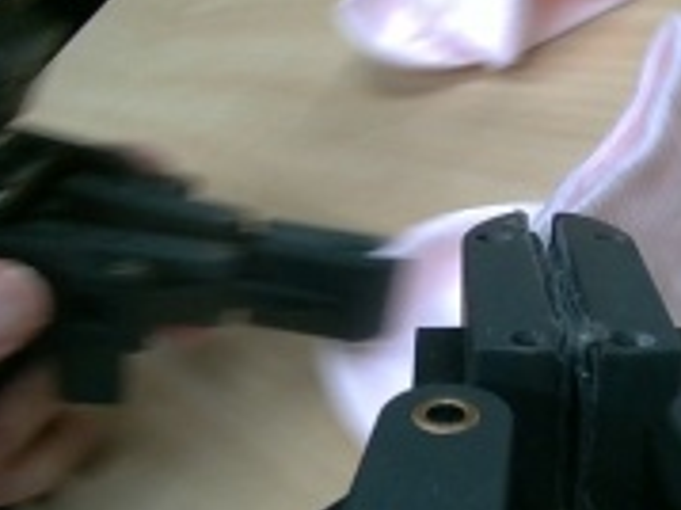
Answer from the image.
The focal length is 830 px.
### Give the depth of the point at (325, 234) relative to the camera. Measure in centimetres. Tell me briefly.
The camera sees the point at (325, 234) at a depth of 22.3cm.

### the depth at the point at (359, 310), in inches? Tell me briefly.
The point at (359, 310) appears at a camera distance of 8.6in.

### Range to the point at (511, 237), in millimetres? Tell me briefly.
The estimated depth of the point at (511, 237) from the camera is 108mm.

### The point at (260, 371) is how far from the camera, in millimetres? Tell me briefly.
Along the camera's viewing axis, the point at (260, 371) is 260mm out.

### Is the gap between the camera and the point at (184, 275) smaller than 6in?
No.

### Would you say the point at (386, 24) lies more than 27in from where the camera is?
No.

